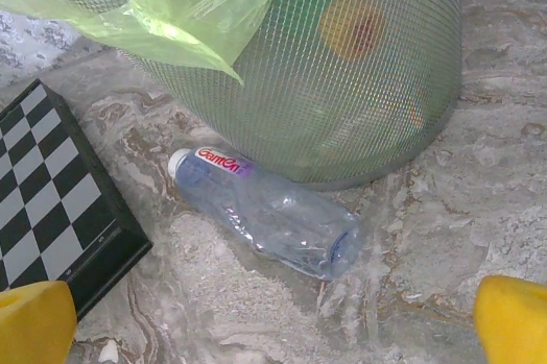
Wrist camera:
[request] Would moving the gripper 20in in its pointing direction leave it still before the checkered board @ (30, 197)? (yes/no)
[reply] no
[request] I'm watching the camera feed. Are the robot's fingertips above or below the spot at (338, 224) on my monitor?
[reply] below
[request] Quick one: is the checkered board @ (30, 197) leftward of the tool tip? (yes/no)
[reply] yes
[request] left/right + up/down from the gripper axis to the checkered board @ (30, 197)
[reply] left: 10.2in and down: 6.5in
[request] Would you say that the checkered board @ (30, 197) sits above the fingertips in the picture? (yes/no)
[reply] yes
